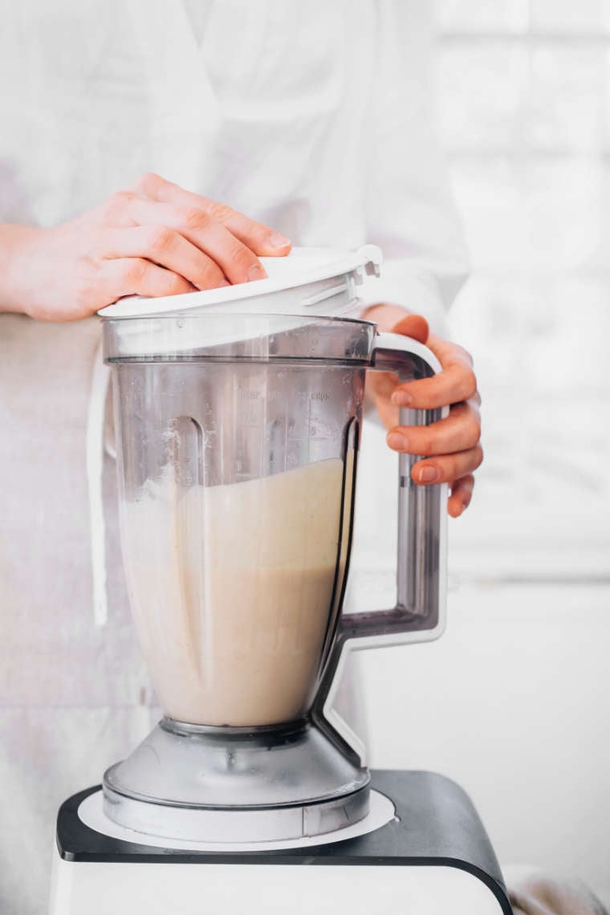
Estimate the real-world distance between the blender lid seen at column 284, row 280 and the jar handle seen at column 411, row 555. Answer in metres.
around 0.194 metres
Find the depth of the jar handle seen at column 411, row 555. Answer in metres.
around 0.864 metres
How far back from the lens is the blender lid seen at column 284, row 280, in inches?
around 29.7 inches
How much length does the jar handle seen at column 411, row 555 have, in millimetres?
around 234 millimetres
